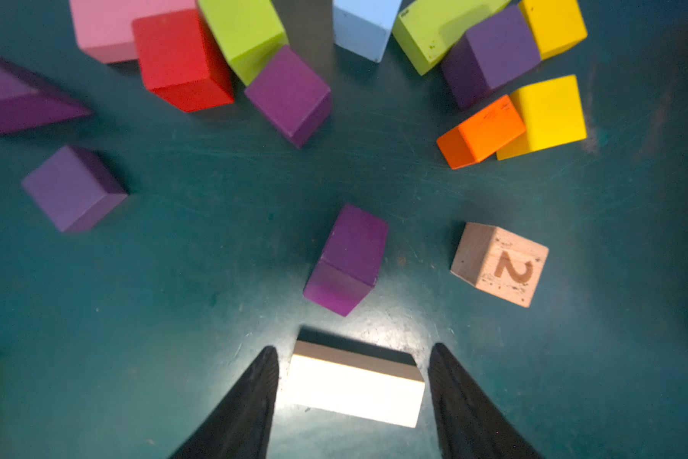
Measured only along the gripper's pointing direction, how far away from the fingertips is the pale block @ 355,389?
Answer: about 24 mm
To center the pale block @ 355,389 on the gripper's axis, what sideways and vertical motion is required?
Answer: right 3 mm, then down 55 mm
